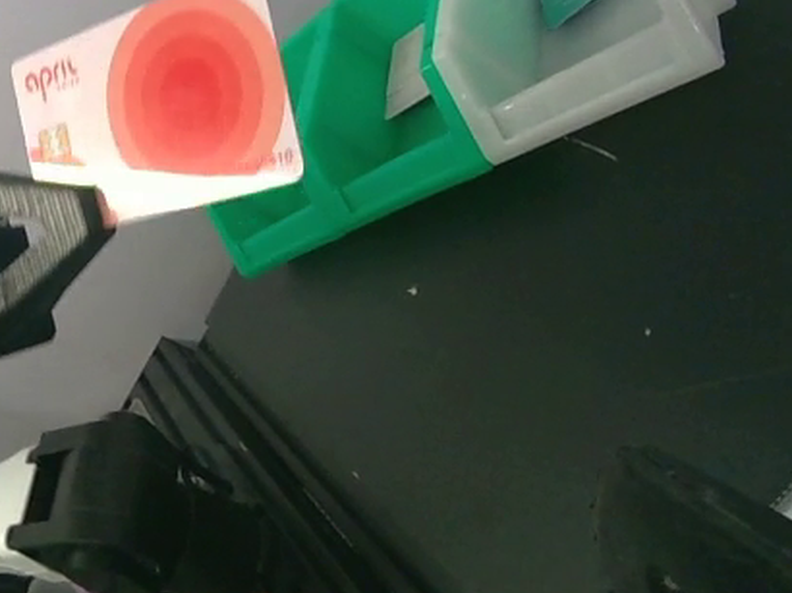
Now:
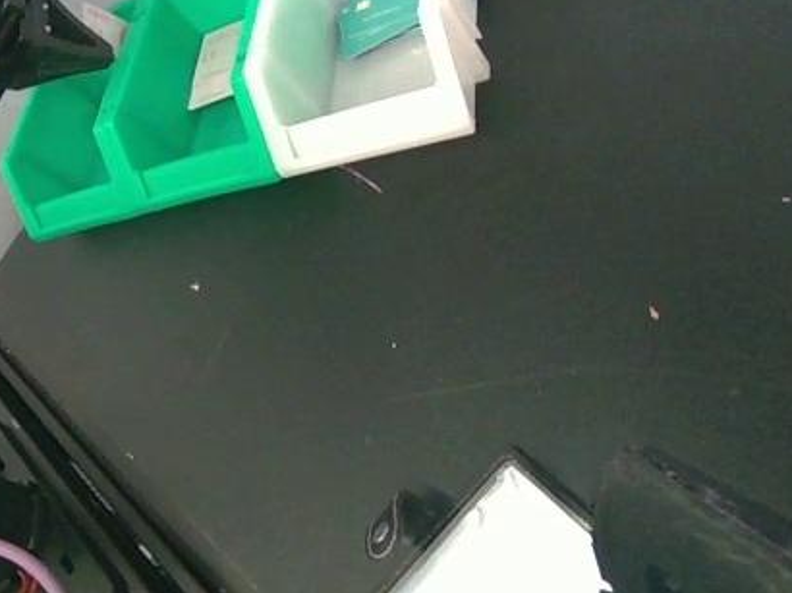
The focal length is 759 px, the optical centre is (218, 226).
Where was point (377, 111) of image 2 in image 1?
[591, 68]
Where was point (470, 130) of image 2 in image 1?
[718, 64]
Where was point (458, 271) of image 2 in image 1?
[722, 235]
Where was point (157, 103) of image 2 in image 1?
[351, 117]
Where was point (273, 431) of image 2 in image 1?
[512, 444]
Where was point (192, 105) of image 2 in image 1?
[389, 114]
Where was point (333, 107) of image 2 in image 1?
[541, 76]
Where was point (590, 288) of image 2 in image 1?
out of view
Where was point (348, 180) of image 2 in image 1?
[574, 153]
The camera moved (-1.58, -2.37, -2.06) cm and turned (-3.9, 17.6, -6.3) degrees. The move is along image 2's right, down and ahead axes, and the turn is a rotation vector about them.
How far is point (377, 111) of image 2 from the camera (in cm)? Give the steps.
Match in image 1: (591, 68)
Lens distortion: small
Without the rotation = (591, 68) rotated by (3.9, -17.6, 6.3) degrees = (352, 58)
Shift in y = 58 − 111 = -53 px
Pixels from centre = 58 − 226 = -168 px
Depth = (focal length × move down − pixels from centre × move ahead) / shift = (759 × (-2.37) − (-168) × (-2.06)) / (-53) = (-1798.83 − 346.08) / (-53) = -2144.91 / (-53) = 40.5 cm
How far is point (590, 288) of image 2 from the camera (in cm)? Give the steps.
Match in image 1: out of view, so can't triangulate
Depth by eye ≈ 33.0 cm
